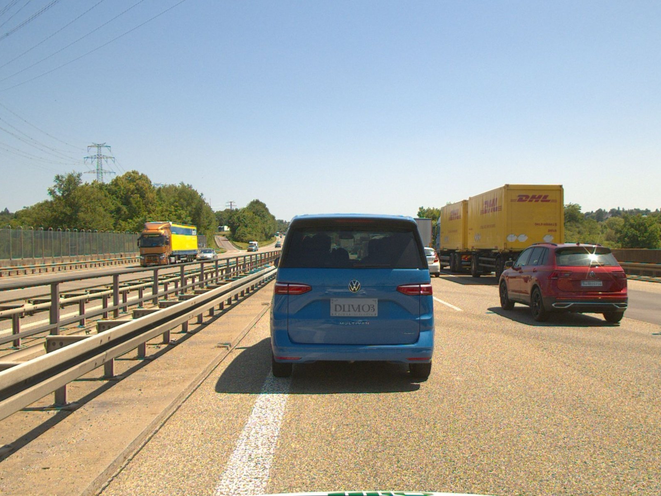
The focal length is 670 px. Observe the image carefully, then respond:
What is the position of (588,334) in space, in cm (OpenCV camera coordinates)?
(467, 149, 1197)

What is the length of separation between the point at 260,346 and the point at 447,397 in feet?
14.1

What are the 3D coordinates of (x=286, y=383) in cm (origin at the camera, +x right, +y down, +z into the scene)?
(-49, 142, 733)

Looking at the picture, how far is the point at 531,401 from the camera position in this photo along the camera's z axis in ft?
22.2

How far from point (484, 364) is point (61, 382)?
554 centimetres

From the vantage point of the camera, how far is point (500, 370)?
27.7ft

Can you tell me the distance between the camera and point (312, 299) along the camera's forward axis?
7.17 meters

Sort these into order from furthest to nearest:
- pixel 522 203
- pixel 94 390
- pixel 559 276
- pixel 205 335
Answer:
pixel 522 203, pixel 559 276, pixel 205 335, pixel 94 390

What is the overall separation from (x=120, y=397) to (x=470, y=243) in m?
30.1

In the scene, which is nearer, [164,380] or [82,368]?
[82,368]

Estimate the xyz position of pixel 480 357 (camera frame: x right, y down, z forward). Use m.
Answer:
(2.16, 1.50, 9.57)

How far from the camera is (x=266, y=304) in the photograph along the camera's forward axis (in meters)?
16.9

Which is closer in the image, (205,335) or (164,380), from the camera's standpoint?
(164,380)

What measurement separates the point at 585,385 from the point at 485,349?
2683 millimetres

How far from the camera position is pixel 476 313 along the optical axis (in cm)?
1556

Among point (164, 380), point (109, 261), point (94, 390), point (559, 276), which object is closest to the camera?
point (94, 390)

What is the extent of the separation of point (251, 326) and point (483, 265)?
23.4 m

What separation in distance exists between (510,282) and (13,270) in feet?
141

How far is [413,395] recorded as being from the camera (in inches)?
275

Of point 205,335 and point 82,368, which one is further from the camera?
point 205,335

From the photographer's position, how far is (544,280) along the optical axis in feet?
45.3

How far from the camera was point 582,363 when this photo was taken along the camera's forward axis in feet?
29.0

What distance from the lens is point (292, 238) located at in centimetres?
734
